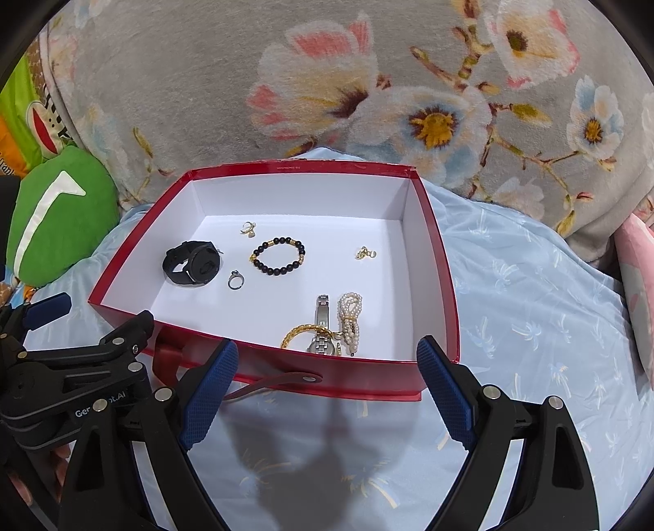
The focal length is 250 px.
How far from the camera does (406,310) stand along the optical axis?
0.848 feet

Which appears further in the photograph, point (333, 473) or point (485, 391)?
point (333, 473)

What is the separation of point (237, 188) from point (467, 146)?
1.133 ft

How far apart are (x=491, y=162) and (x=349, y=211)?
251mm

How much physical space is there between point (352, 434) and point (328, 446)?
0.91 inches

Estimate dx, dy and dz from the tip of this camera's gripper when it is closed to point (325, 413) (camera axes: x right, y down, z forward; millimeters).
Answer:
(-4, 84, 67)

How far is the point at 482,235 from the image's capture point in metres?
0.317

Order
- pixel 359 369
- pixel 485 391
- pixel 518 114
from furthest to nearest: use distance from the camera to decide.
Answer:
1. pixel 518 114
2. pixel 359 369
3. pixel 485 391

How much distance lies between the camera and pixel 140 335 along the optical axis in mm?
112

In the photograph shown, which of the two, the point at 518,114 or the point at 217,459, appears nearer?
the point at 217,459

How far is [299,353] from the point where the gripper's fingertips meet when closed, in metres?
0.024

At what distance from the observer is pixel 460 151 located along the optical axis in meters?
0.311

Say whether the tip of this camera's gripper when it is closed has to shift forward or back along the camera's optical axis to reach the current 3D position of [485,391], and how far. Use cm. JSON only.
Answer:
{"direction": "back", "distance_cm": 6.4}

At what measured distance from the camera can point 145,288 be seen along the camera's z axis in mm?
253

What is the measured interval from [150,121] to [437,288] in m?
0.469

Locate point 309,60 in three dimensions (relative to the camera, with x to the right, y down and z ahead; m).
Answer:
(-0.023, -0.262, 0.226)

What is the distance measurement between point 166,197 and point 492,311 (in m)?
0.450

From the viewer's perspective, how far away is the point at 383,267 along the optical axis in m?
0.296

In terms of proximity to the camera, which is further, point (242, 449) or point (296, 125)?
point (296, 125)

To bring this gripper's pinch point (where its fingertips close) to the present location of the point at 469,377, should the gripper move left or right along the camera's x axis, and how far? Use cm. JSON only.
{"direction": "right", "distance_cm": 4.9}

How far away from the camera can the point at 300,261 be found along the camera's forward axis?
0.300 metres

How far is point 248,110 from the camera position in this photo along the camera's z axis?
0.289 m

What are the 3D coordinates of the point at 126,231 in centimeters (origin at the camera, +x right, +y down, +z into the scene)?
(-37.2, -8.0, 35.1)

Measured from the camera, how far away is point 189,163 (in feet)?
1.179

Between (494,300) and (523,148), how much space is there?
246 millimetres

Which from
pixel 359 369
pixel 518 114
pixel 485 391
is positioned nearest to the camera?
pixel 485 391

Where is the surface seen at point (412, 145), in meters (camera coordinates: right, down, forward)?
(0.121, -0.186, 0.317)
